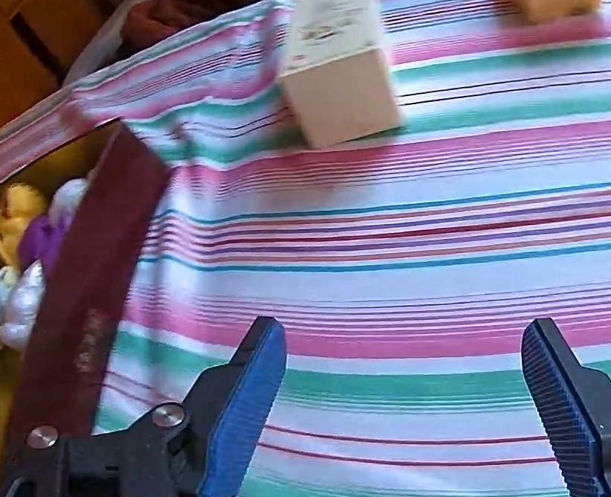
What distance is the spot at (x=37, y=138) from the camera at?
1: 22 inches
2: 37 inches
1

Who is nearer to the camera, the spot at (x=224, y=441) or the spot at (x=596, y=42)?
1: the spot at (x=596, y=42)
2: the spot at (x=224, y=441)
2

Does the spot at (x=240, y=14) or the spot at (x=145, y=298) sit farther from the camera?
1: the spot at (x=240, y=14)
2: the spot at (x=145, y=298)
1

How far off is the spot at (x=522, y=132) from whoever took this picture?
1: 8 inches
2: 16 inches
1

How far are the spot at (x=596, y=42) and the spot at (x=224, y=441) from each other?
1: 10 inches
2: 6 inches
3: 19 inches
1

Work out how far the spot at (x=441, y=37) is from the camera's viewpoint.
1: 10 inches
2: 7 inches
1

